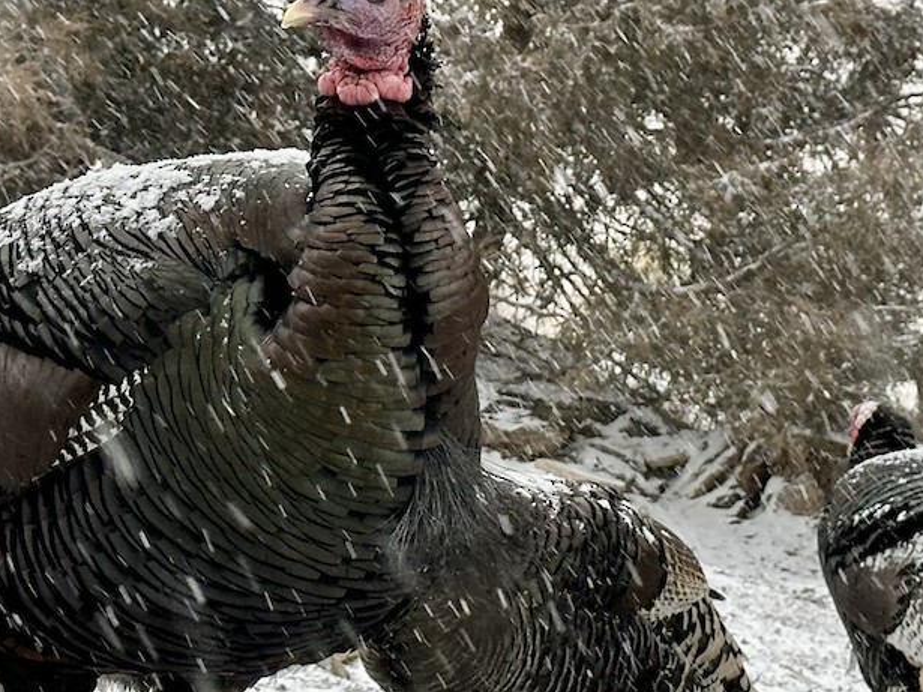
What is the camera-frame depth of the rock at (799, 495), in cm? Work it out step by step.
Opposite edges: (773, 496), (825, 496)
Real size across the view ~ 32.5 cm
Size in pixels = 825 - 773 = 52 px
Focal length ~ 1600 px
Distance = focal length * real size / size in pixels = 1600 * 32.5 / 52 = 1000.0 cm
